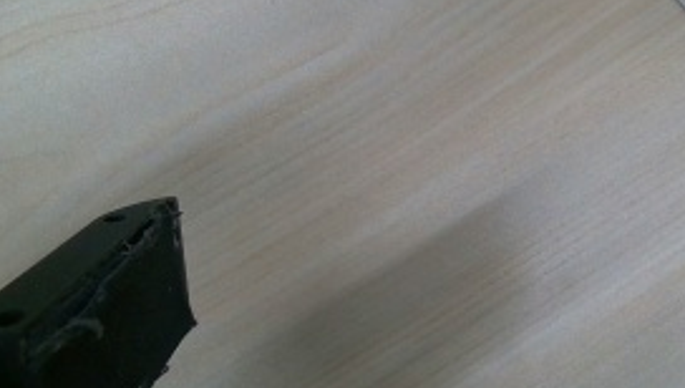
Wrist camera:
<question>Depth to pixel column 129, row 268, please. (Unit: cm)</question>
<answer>7.9 cm</answer>
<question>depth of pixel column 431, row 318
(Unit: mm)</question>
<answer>134 mm</answer>
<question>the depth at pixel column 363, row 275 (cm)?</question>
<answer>13.5 cm</answer>
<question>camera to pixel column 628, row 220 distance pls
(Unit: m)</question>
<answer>0.137 m</answer>
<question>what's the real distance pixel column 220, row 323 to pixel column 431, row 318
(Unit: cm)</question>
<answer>5.1 cm</answer>
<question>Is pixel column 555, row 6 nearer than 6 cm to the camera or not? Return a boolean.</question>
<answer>false</answer>
